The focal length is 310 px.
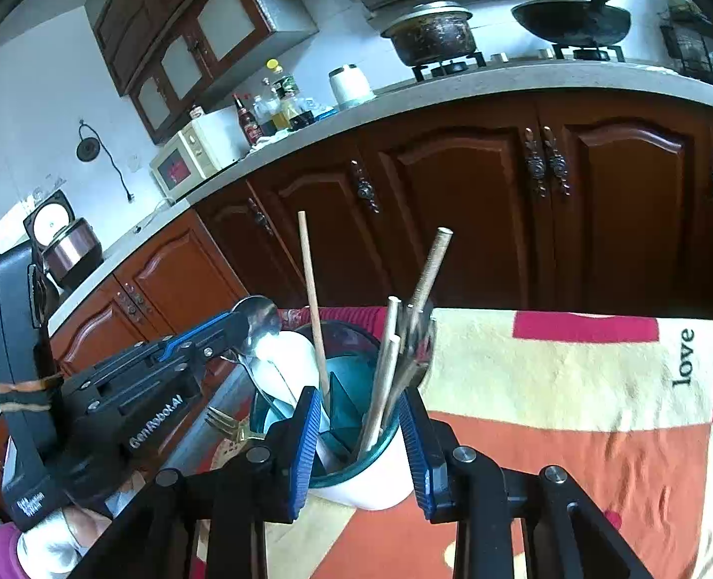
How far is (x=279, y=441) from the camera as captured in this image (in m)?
0.088

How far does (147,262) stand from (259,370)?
1.014 meters

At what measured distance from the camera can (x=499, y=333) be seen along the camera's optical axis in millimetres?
281

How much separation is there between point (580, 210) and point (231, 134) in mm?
1354

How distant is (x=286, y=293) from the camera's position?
1191 mm

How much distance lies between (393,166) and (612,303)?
624 mm

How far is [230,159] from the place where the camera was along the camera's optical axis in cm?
121.0

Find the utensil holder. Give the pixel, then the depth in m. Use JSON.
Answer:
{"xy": [371, 487], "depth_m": 0.181}

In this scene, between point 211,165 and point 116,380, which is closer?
point 116,380

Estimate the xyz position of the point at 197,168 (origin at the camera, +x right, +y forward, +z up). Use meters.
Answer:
(-0.704, 1.177, 0.561)

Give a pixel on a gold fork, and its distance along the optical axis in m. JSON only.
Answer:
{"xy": [225, 424], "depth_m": 0.184}

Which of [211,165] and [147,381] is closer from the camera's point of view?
[147,381]

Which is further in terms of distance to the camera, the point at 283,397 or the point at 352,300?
the point at 352,300

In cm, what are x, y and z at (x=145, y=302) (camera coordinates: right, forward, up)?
(-77.1, 93.9, -3.1)

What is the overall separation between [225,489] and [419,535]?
0.222 m

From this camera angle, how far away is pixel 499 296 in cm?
74.2

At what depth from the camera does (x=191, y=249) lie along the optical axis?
3.598ft

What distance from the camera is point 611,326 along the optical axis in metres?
0.217

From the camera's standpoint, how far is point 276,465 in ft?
0.251
